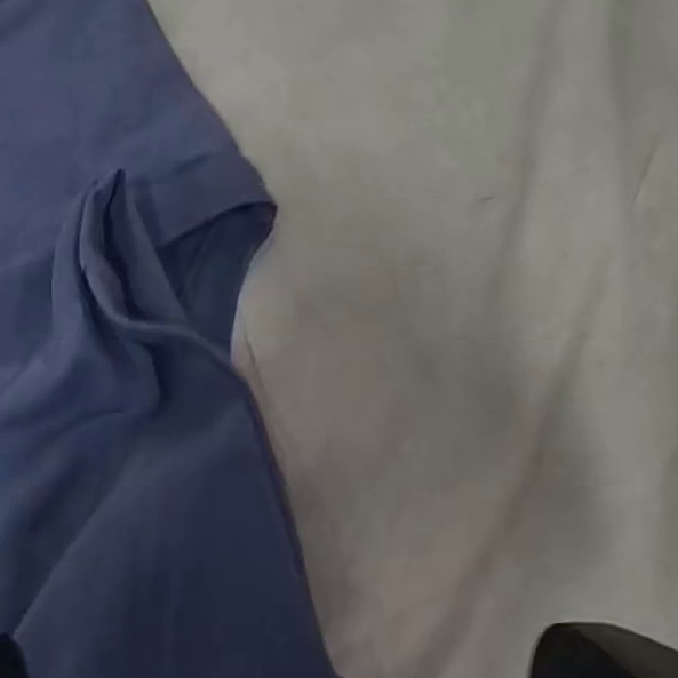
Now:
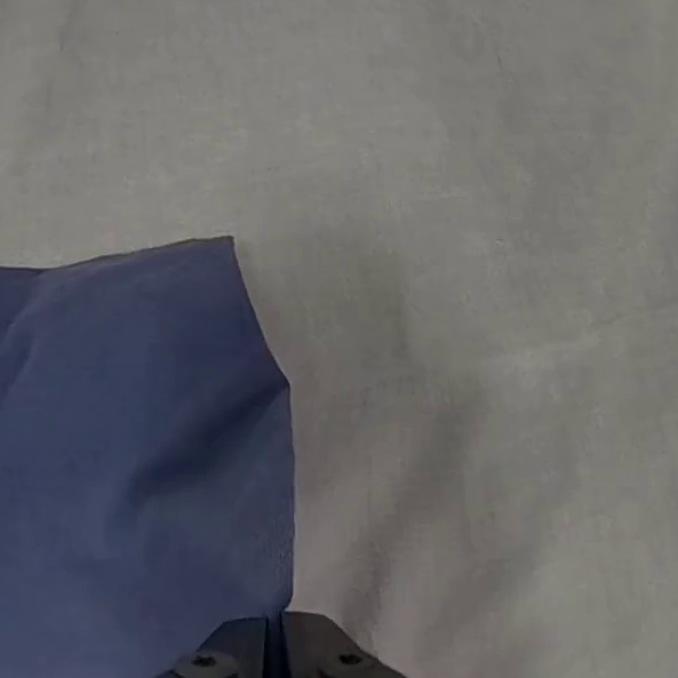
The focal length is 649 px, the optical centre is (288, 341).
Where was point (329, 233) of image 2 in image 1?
out of view
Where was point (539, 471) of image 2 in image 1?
[257, 13]
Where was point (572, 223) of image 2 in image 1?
out of view
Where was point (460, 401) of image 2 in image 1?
out of view
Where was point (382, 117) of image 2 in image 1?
out of view
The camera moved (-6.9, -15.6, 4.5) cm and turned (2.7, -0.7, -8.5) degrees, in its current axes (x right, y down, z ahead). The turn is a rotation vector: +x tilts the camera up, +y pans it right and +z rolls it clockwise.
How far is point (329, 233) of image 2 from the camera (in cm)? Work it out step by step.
Same point in image 1: out of view, so can't triangulate
Depth by eye ≈ 23.3 cm
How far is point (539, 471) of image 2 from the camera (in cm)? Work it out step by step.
Same point in image 1: (257, 13)
Lens distortion: too large to triangulate
Depth by eye ≈ 19.1 cm
